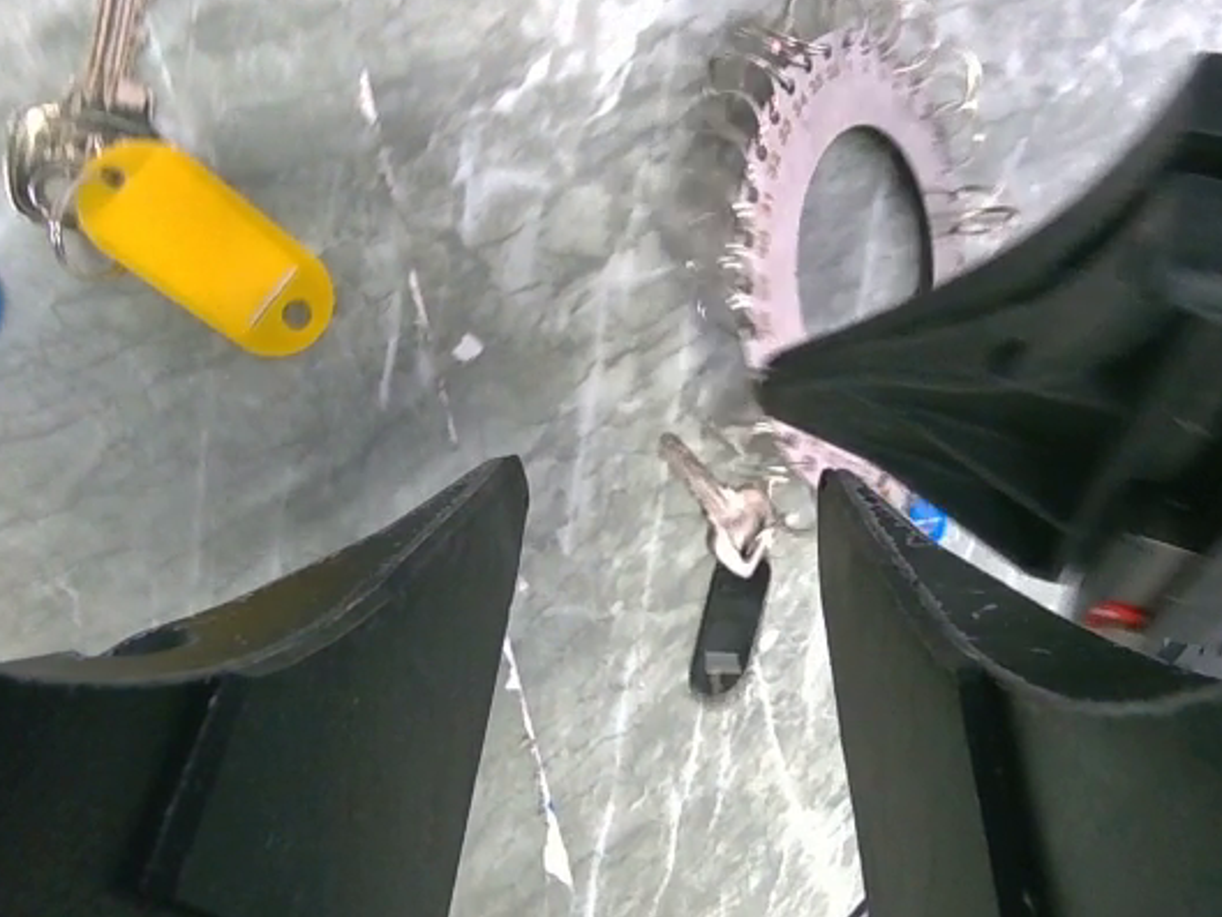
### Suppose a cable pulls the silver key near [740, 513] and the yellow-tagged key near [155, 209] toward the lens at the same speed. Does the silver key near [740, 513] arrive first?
no

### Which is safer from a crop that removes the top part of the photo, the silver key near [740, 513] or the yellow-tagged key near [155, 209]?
the silver key

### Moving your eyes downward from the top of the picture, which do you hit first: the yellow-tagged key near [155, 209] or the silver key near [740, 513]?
the yellow-tagged key

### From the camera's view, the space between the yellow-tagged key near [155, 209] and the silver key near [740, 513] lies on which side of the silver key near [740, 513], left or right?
left

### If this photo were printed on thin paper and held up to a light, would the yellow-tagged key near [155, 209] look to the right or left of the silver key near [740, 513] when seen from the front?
left

